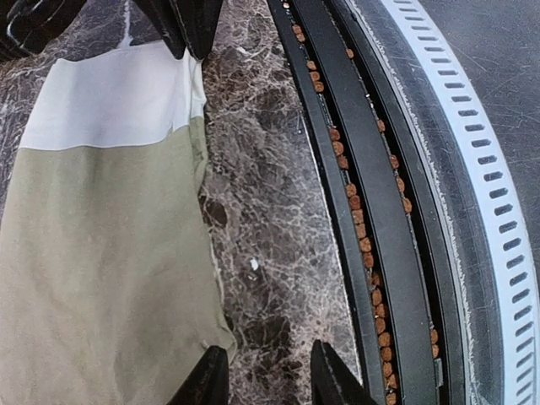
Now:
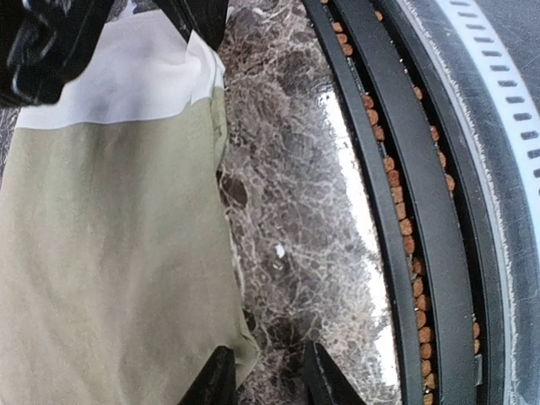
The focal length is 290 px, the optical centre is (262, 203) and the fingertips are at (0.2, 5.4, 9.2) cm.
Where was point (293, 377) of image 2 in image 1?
[266, 374]
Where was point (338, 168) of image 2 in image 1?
[305, 194]
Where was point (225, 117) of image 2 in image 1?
[207, 145]
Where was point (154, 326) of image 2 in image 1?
[147, 323]
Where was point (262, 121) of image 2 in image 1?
[241, 152]
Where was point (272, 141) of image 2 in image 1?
[249, 170]
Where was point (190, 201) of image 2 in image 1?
[176, 215]
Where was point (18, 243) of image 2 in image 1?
[21, 252]
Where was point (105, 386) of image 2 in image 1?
[101, 381]
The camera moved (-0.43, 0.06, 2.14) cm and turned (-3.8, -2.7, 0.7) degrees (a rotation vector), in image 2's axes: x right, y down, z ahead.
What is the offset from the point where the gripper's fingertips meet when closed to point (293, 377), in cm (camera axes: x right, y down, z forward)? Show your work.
Same point in image 1: (266, 374)
Lens distortion: large, but it has little effect on this depth
Corrected for the turn = (266, 374) rotated by (3.8, 2.7, -0.7) degrees = (281, 349)
Parallax in y = 349 − 377 = -28 px
Pixels from centre = 349 − 203 = 146 px
Depth = (focal length × move down − pixels from centre × move ahead) ÷ parallax = (290 × 0.06 − 146 × 2.14) ÷ (-28) = (17.4 − 312.44) ÷ (-28) = -295.04 ÷ (-28) = 10.5 cm
Right of the camera ≈ 1.3 cm
Down from the camera ≈ 7.2 cm
From the fingertips = (right, down, depth) − fingertips = (1.3, 7.2, 10.5) − (0.2, 5.4, 9.2) = (1.1, 1.8, 1.3) cm
Would the fingertips close on that exact spot? no
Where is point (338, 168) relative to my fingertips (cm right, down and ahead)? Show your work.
Same point in image 1: (305, 194)
Lens distortion: small
Corrected for the turn = (305, 194) rotated by (3.8, 2.7, -0.7) degrees = (319, 174)
Parallax in x = 319 − 338 = -19 px
Pixels from centre = 319 − 262 = 57 px
Depth = (focal length × move right − pixels from centre × move ahead) ÷ parallax = (290 × (-0.43) − 57 × 2.14) ÷ (-19) = (-124.7 − 121.98) ÷ (-19) = -246.68 ÷ (-19) = 13.0 cm
Right of the camera = (x − centre x) × depth ÷ focal length = (338 − 262) × 13.0 ÷ 290 = 3.4 cm
Down from the camera = (y − centre y) × depth ÷ focal length = (168 − 203) × 13.0 ÷ 290 = -1.6 cm
From the fingertips = (right, down, depth) − fingertips = (3.4, -1.6, 13.0) − (0.2, 5.4, 9.2) = (3.2, -7.0, 3.8) cm
Would the fingertips close on that exact spot? no
